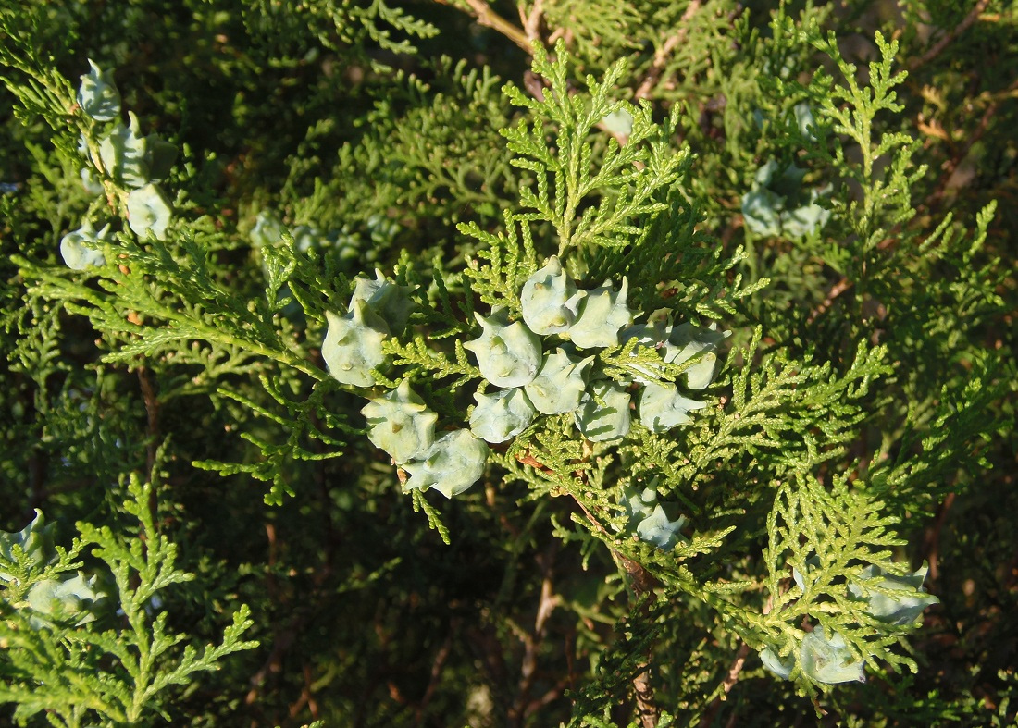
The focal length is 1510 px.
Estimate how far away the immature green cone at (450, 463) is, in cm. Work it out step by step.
Endpoints: (407, 490), (477, 438)
True size: about 2.1 cm
Size in pixels = sqrt((477 - 407)^2 + (490 - 438)^2) = 87 px
Depth = focal length * true size / size in pixels = 1510 * 2.1 / 87 = 36.4 cm
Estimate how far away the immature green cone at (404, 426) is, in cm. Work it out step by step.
Endpoints: (377, 398), (423, 453)
True size: about 1.7 cm
Size in pixels = sqrt((423 - 377)^2 + (453 - 398)^2) = 72 px
Depth = focal length * true size / size in pixels = 1510 * 1.7 / 72 = 35.7 cm
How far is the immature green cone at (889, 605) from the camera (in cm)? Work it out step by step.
Endpoints: (855, 597), (936, 597)
True size: about 2.1 cm
Size in pixels = 936 - 855 = 81 px
Depth = focal length * true size / size in pixels = 1510 * 2.1 / 81 = 39.1 cm
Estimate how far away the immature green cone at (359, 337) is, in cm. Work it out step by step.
Endpoints: (358, 298), (358, 386)
True size: about 2.1 cm
Size in pixels = 386 - 298 = 88 px
Depth = focal length * true size / size in pixels = 1510 * 2.1 / 88 = 36.0 cm
